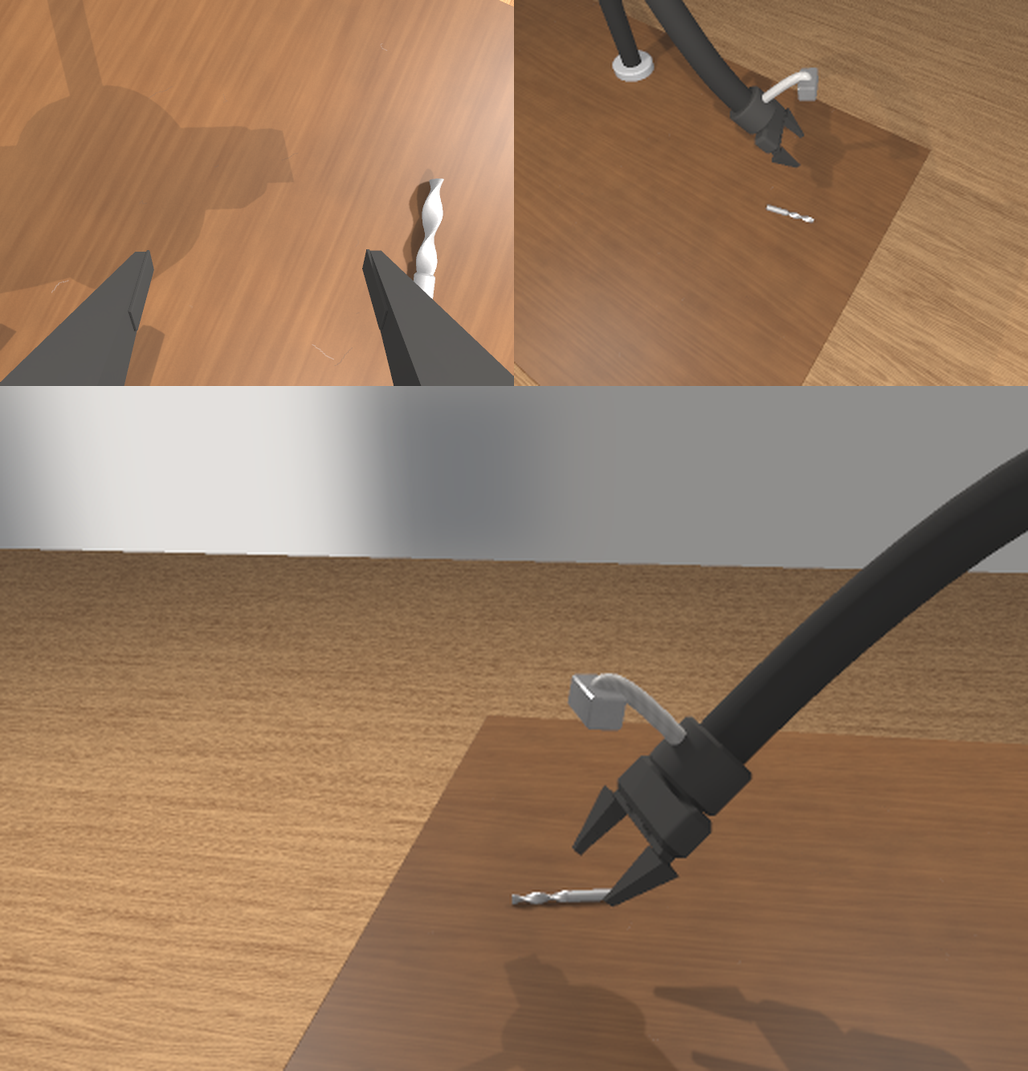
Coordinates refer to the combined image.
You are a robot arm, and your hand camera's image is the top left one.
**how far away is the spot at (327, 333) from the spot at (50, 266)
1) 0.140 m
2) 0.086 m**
1

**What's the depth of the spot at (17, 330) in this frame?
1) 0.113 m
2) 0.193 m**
2

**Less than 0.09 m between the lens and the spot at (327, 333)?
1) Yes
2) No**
2

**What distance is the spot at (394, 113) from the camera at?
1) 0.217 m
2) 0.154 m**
1

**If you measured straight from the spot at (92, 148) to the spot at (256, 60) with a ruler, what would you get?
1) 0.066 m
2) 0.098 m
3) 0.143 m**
2

